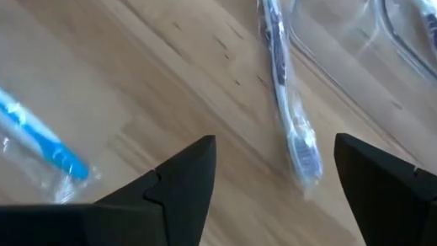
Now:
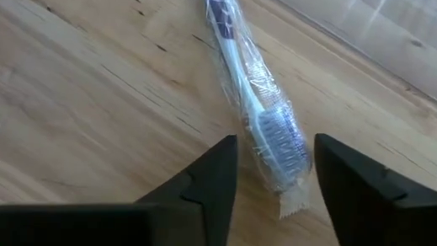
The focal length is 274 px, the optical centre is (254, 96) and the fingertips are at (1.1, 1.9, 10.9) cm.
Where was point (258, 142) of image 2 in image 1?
[292, 156]
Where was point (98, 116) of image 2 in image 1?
[192, 121]
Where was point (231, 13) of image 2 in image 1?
[287, 70]
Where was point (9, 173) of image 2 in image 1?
[136, 148]
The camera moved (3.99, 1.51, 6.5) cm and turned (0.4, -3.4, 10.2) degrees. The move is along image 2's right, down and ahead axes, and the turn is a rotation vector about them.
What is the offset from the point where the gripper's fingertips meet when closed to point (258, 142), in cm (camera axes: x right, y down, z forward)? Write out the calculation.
Same point in image 1: (292, 156)
Lens distortion: small
With the camera's turn undone = (292, 156) rotated by (-0.4, 3.4, -10.2) degrees = (319, 149)
Disparity in x = 319 - 258 = 61 px
Pixels from centre = 319 - 254 = 65 px
Depth = (focal length * move right - pixels from centre * move ahead) / disparity = (274 * 3.99 - 65 * 6.5) / 61 = (1093.26 - 422.5) / 61 = 670.76 / 61 = 11.0 cm
Right of the camera = (x - centre x) * depth / focal length = (258 - 254) * 11.0 / 274 = 0.2 cm
Down from the camera = (y - centre y) * depth / focal length = (142 - 96) * 11.0 / 274 = 1.8 cm
From the fingertips = (right, down, depth) - fingertips = (0.2, 1.8, 11.0) - (1.1, 1.9, 10.9) = (-0.9, -0.1, 0.1) cm
Would the fingertips close on that exact spot? yes
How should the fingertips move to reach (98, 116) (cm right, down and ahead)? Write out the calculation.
Same point in image 1: (192, 121)
Lens distortion: small
With the camera's turn undone = (192, 121) rotated by (-0.4, 3.4, -10.2) degrees = (214, 132)
Disparity in x = 214 - 98 = 116 px
Pixels from centre = 214 - 254 = -40 px
Depth = (focal length * move right - pixels from centre * move ahead) / disparity = (274 * 3.99 - (-40) * 6.5) / 116 = (1093.26 - (-260)) / 116 = 1353.26 / 116 = 11.7 cm
Right of the camera = (x - centre x) * depth / focal length = (98 - 254) * 11.7 / 274 = -6.7 cm
Down from the camera = (y - centre y) * depth / focal length = (116 - 96) * 11.7 / 274 = 0.9 cm
From the fingertips = (right, down, depth) - fingertips = (-6.7, 0.9, 11.7) - (1.1, 1.9, 10.9) = (-7.8, -1.0, 0.8) cm
Would the fingertips close on that exact spot? no
